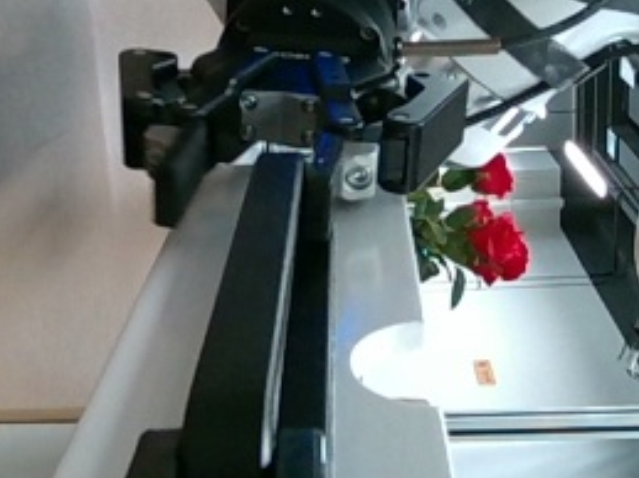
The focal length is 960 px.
[INFO] the bar @ (260, 311) depth (from camera): 7.2 in.
[INFO] farther of pixel (45, 304) and pixel (309, 193): Pixel (45, 304).
[INFO] distant one of pixel (613, 6), pixel (45, 104): Pixel (45, 104).
